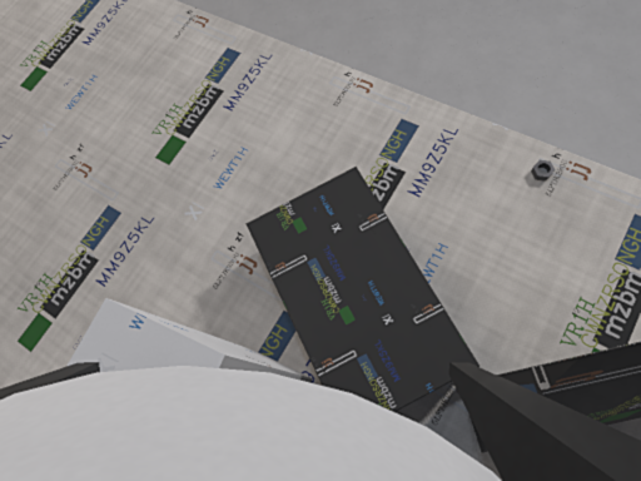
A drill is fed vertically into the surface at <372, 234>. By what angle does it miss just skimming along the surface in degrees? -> 90 degrees
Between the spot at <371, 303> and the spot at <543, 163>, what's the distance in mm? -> 169 millimeters
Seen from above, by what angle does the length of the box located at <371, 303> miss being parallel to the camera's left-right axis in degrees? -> 63 degrees
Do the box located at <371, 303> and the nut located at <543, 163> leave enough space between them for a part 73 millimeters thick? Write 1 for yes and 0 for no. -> 1
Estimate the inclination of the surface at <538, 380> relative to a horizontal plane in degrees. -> 90 degrees
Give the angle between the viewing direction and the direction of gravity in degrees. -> 21 degrees
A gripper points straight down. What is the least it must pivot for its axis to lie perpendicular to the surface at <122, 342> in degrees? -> 0 degrees
